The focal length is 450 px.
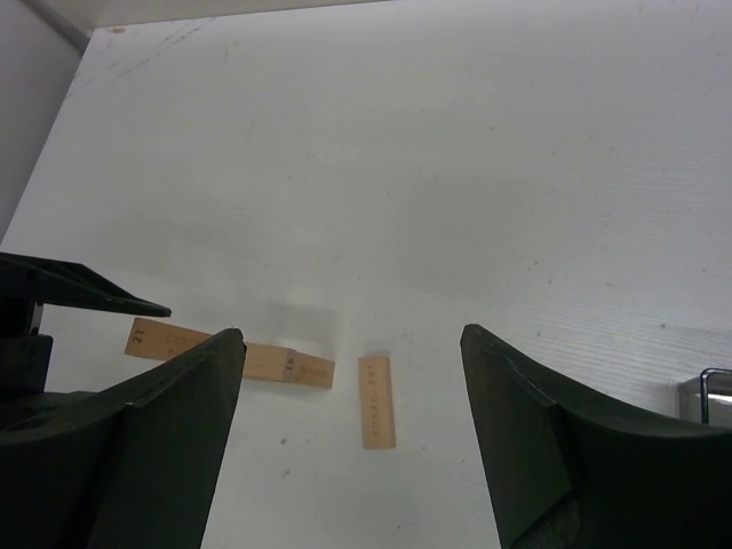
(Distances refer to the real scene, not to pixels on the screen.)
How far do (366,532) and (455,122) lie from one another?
0.373 meters

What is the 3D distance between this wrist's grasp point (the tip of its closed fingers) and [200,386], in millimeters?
53

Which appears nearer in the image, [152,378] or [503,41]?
[152,378]

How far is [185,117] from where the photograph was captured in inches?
22.73

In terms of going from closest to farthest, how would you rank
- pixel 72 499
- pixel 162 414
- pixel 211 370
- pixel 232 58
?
1. pixel 72 499
2. pixel 162 414
3. pixel 211 370
4. pixel 232 58

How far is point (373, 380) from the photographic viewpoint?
381 mm

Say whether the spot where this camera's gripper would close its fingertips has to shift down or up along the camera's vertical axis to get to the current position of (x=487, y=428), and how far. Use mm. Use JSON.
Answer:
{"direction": "down", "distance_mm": 20}

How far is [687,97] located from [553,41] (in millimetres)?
129

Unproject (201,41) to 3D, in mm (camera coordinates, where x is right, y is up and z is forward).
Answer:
(-226, 321, 609)

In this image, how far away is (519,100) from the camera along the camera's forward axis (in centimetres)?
42.1

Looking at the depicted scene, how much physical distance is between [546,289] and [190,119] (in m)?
0.475

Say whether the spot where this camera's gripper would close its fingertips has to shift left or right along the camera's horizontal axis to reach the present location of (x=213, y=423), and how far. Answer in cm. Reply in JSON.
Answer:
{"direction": "left", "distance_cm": 3.6}

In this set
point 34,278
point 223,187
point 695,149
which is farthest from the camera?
point 223,187

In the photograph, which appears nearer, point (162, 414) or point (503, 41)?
point (162, 414)

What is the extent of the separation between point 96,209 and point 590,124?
587 mm

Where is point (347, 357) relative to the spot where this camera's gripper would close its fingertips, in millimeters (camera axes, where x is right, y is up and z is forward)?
(-14, -53, 261)

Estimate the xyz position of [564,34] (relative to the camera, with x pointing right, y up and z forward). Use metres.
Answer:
(0.186, 0.230, 0.423)

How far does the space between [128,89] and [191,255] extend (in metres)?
0.309

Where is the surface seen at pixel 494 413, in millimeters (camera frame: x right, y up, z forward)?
(31, -34, 112)

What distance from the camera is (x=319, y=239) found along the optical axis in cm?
45.5

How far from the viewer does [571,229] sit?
1.220ft

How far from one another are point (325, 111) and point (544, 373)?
458mm

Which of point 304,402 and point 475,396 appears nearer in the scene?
point 475,396

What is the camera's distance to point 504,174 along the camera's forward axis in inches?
15.95

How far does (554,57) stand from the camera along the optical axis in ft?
1.378

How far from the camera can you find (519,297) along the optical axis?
1.217 ft

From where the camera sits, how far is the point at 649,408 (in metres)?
0.318
